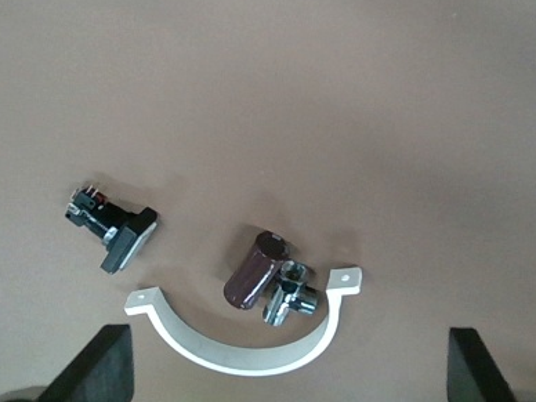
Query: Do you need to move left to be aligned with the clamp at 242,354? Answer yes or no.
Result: yes
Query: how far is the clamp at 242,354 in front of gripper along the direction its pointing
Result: 0.301 m or so.
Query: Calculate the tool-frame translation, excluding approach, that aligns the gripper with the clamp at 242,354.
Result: Shift 0.063 m to the left and 0.144 m down.
